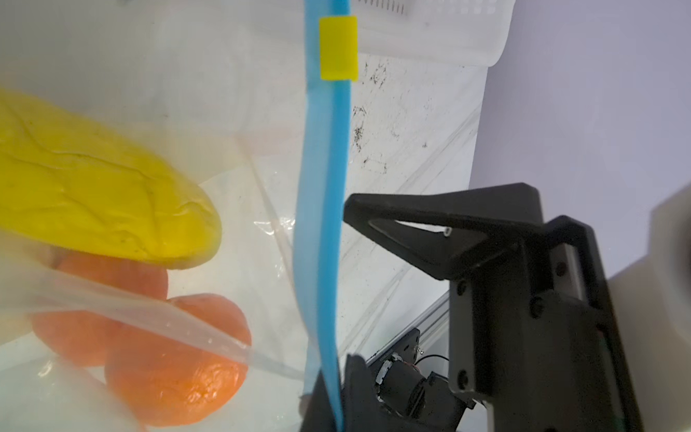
distance camera to the spot at pixel (592, 182): 23.7 in.
more distant of the spot at pixel (647, 1) / the spot at pixel (547, 81): The spot at pixel (547, 81).
the spot at pixel (405, 171) distance from the spot at pixel (314, 330): 16.1 in.
the spot at pixel (61, 155) camera distance: 5.3 in.
depth reading for the spot at pixel (405, 171): 19.3 in.
sensor-to-spot at pixel (251, 85) distance: 10.8 in.
